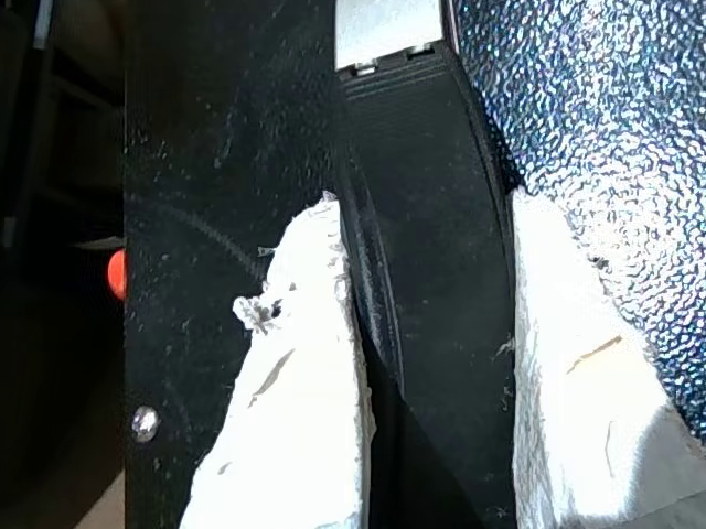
> Which is nearest the camera out of point (282, 171) and point (658, 226)?
point (658, 226)
> What's the camera depth reading for point (285, 79)?
roughly 14.8 centimetres
> which one is more distant point (494, 320) or point (514, 51)
point (514, 51)
> Distance of point (166, 240) from the lens?
roughly 14.9 centimetres
> How far is point (690, 225) from me, looking through this camera?
roughly 11.5 centimetres
